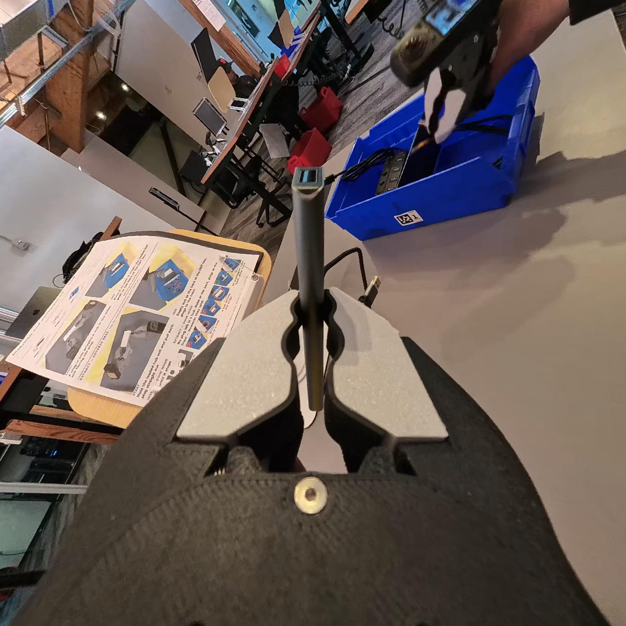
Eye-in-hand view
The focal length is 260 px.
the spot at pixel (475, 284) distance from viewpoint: 35 centimetres
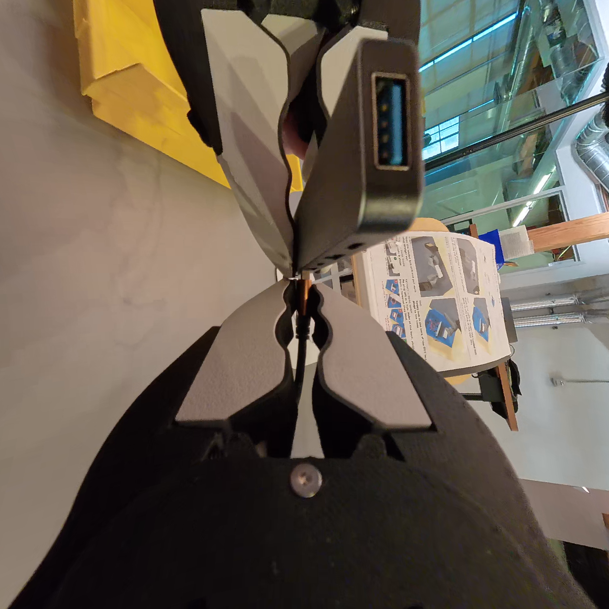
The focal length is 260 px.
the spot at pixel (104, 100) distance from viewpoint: 26 centimetres
